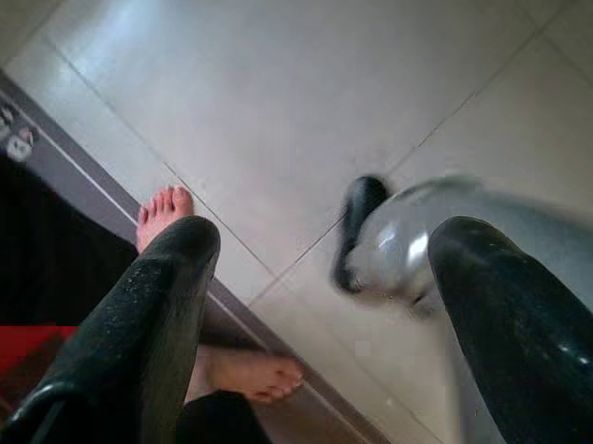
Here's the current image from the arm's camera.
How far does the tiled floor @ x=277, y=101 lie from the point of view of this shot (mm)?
622
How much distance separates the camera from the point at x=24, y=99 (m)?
0.667
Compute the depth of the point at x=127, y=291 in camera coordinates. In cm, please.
6.5
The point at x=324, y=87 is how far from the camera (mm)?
614
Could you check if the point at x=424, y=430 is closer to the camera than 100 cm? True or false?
True.
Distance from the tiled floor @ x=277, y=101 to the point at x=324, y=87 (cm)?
7.9
